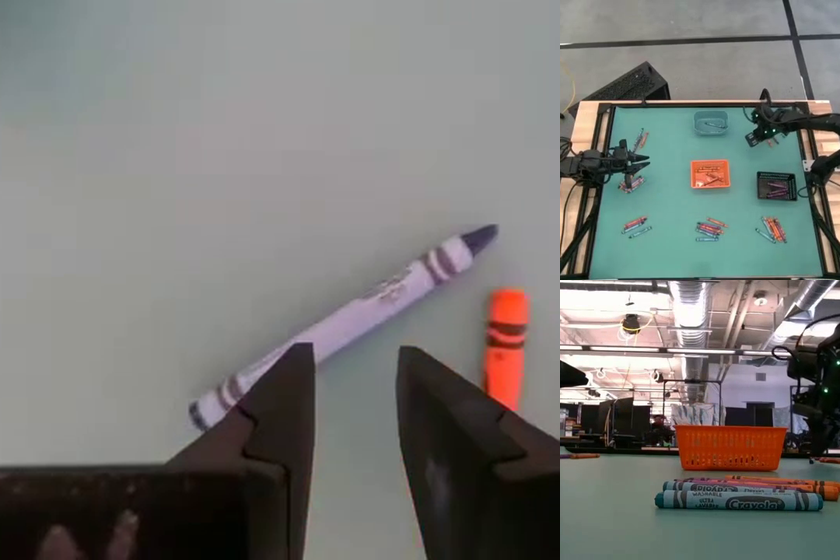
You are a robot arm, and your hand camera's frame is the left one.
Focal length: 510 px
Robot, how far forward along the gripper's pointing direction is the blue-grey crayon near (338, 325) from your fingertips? approx. 2.4 cm
